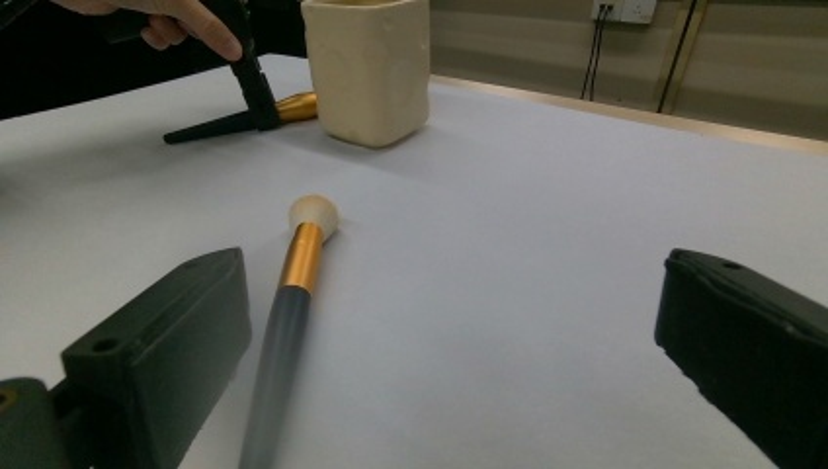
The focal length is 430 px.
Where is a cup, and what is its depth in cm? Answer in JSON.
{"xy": [366, 34], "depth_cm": 30.1}
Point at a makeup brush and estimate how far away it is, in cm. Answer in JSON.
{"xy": [315, 217], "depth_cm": 23.7}
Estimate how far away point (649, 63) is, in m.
1.282
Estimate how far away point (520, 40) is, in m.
1.448
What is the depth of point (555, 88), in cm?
145.8
